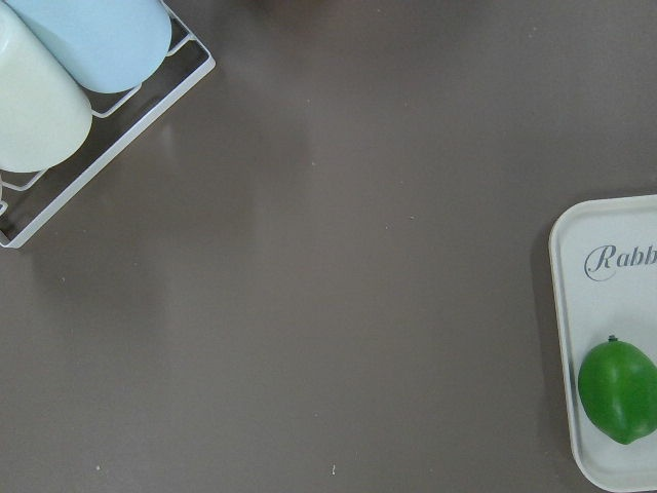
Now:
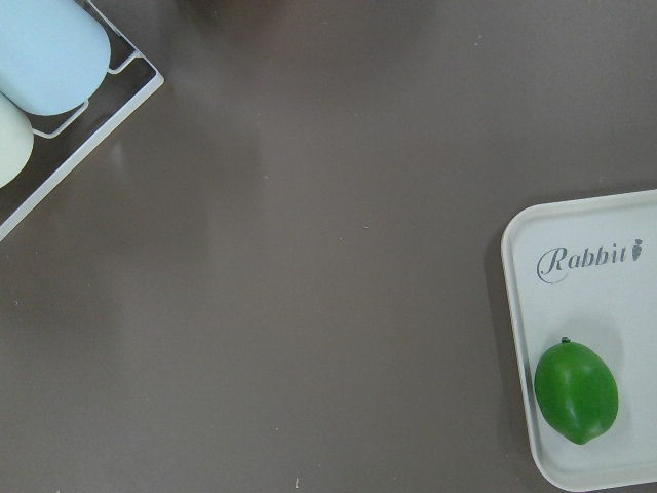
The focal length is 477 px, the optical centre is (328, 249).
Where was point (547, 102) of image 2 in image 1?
[601, 97]
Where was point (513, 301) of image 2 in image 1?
[560, 297]
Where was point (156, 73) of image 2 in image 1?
[209, 56]
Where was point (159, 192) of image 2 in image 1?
[207, 175]
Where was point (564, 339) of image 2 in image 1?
[611, 337]
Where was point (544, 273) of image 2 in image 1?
[592, 271]
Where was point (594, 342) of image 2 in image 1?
[641, 342]
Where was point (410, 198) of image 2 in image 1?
[457, 190]
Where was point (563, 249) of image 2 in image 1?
[611, 246]
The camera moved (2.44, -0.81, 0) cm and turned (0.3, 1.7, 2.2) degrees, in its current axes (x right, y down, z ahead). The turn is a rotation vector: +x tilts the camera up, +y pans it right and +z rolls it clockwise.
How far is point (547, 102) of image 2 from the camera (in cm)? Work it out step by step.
In image 1: (601, 97)
Lens distortion: small
Without the rotation = (601, 97) rotated by (-0.3, -1.7, -2.2) degrees = (576, 92)
Disparity in x = 576 - 547 = 29 px
Pixels from centre = 576 - 328 = 248 px
Depth = (focal length * move right - pixels from centre * move ahead) / disparity = (477 * 2.44 - 248 * 0) / 29 = (1163.88 - 0) / 29 = 1163.88 / 29 = 40.1 cm
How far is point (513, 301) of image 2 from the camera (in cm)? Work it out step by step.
In image 1: (560, 297)
Lens distortion: small
Without the rotation = (560, 297) rotated by (-0.3, -1.7, -2.2) degrees = (545, 290)
Disparity in x = 545 - 513 = 32 px
Pixels from centre = 545 - 328 = 217 px
Depth = (focal length * move right - pixels from centre * move ahead) / disparity = (477 * 2.44 - 217 * 0) / 32 = (1163.88 - 0) / 32 = 1163.88 / 32 = 36.4 cm
